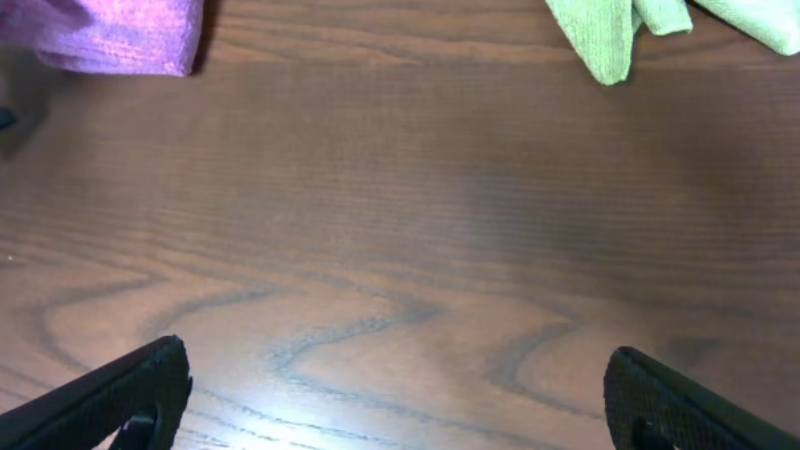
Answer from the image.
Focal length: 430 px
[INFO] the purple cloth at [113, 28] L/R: left
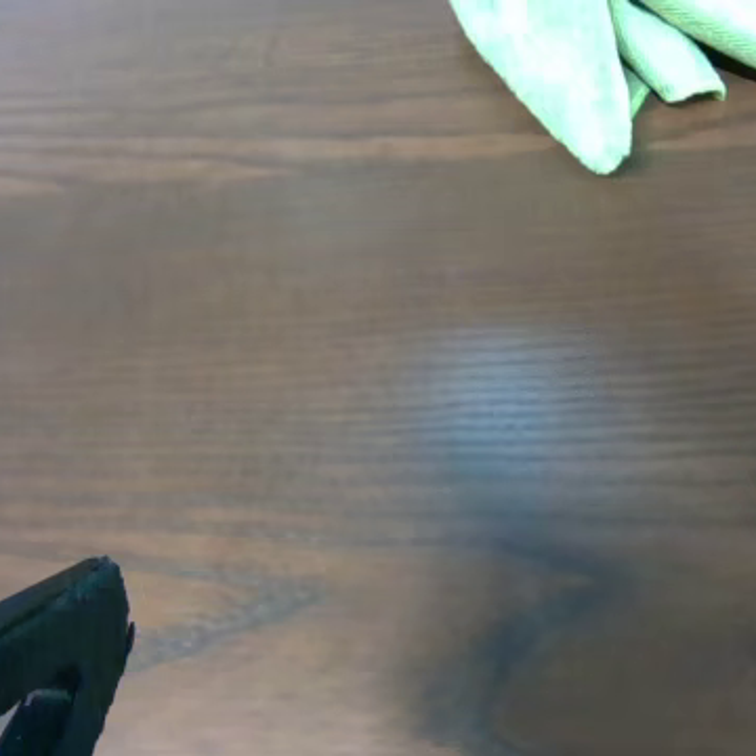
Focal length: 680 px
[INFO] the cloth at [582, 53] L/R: right
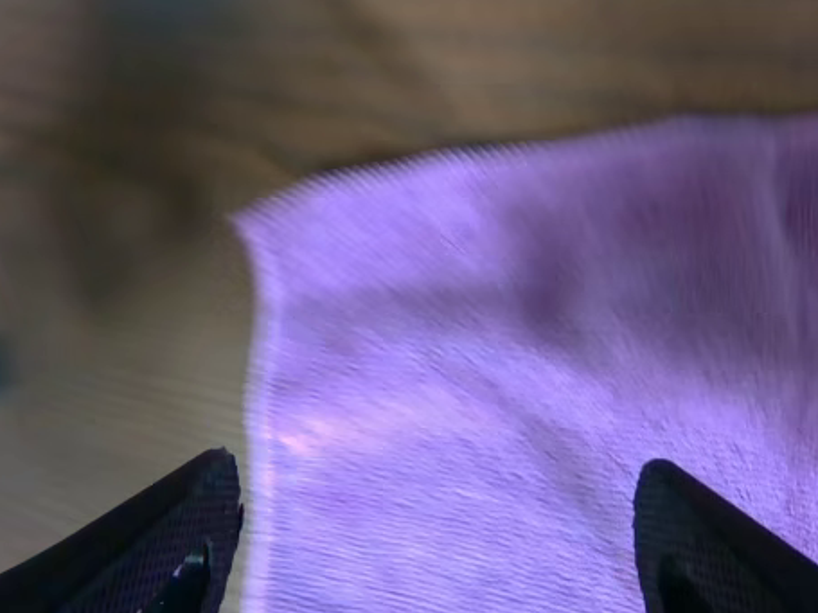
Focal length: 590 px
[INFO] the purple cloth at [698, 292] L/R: right
